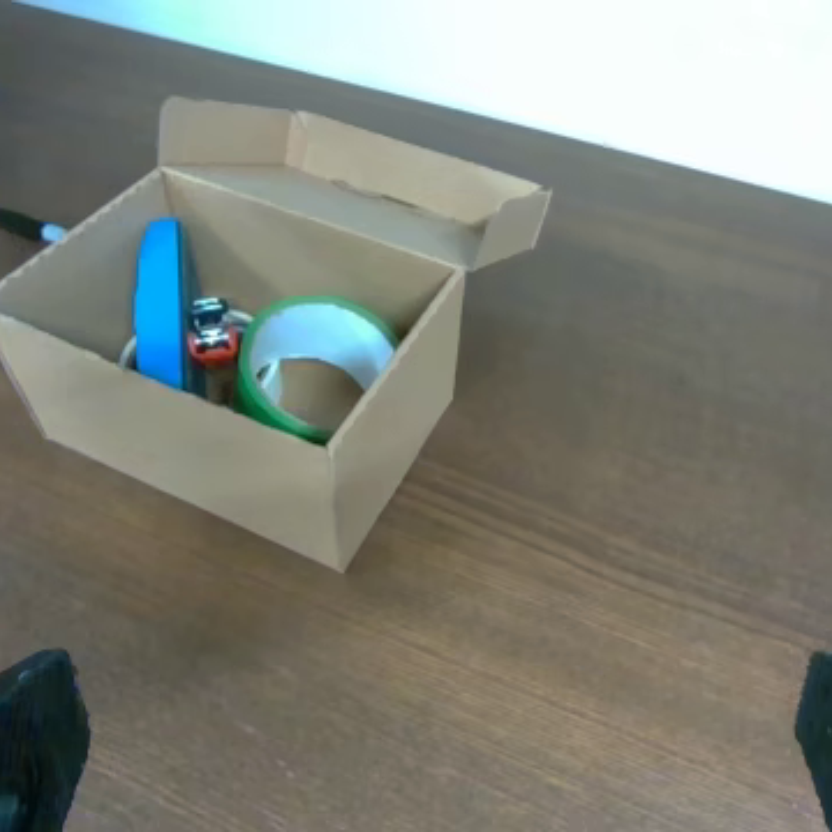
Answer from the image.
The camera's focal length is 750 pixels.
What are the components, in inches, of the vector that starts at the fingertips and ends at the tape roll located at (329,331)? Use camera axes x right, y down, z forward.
[-2.6, -3.2, 12.7]
